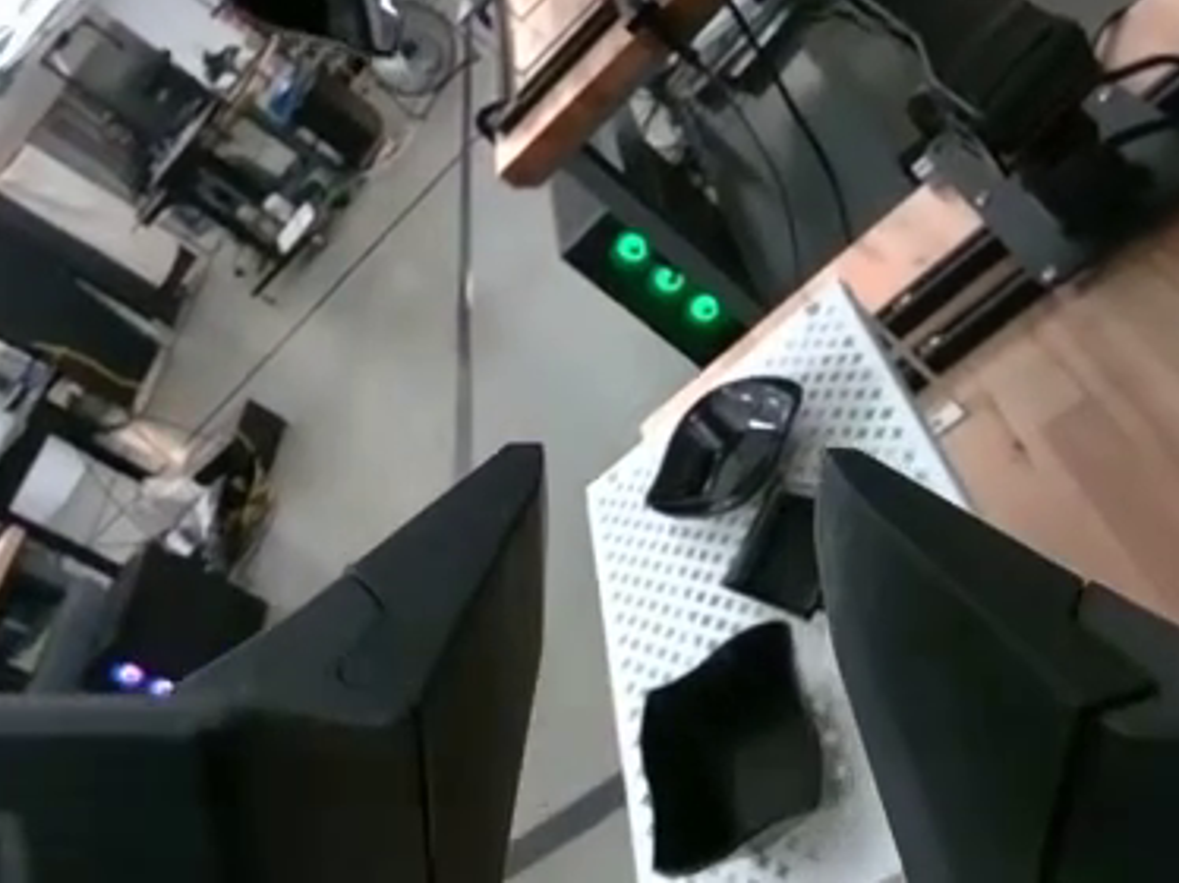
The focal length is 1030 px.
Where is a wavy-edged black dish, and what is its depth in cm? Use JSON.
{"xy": [729, 443], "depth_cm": 56.3}
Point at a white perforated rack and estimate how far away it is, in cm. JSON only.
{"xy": [673, 613], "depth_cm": 55.4}
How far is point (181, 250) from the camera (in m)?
5.422
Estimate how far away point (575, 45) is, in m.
1.799
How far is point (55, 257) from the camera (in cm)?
485.1
